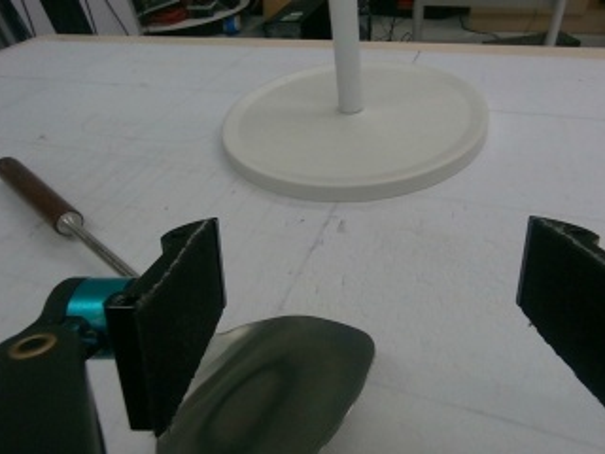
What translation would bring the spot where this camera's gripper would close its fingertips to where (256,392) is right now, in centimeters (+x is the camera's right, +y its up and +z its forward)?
(-3.5, -6.0, 5.5)

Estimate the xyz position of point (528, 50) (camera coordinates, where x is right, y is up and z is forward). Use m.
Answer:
(0.241, 0.188, 0.420)

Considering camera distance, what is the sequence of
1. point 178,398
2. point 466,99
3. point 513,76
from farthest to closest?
point 513,76
point 466,99
point 178,398

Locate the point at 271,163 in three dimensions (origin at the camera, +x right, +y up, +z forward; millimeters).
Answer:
(-21, 43, 281)

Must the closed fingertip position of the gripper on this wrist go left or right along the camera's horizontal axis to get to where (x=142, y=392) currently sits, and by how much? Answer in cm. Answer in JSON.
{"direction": "left", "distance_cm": 4.3}

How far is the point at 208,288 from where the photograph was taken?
9.6cm

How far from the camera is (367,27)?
1.719 metres

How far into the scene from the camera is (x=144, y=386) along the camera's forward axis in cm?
7.0

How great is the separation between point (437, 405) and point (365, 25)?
5.924 feet

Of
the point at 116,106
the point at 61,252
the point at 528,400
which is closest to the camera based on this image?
the point at 528,400

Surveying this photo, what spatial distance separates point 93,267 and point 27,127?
0.249 meters

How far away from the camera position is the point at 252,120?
333 mm

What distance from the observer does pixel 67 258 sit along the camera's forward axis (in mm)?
251

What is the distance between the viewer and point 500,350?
0.168 metres

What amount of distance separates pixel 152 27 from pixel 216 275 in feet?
10.113

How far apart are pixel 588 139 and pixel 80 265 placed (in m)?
0.343

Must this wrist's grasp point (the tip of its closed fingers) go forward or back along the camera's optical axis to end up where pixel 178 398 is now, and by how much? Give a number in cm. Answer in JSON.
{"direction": "back", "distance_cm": 3.2}

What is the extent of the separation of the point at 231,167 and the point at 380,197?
0.115m

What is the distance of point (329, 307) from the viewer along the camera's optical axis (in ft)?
0.650

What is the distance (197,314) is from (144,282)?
1.7 cm

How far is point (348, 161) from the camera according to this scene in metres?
0.270

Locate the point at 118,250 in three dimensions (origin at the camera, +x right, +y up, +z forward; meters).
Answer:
(-0.109, -0.014, 0.250)

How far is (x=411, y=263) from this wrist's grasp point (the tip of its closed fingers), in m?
0.109

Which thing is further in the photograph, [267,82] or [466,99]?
[267,82]

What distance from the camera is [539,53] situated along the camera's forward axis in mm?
408

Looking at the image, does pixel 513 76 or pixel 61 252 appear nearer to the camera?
pixel 61 252
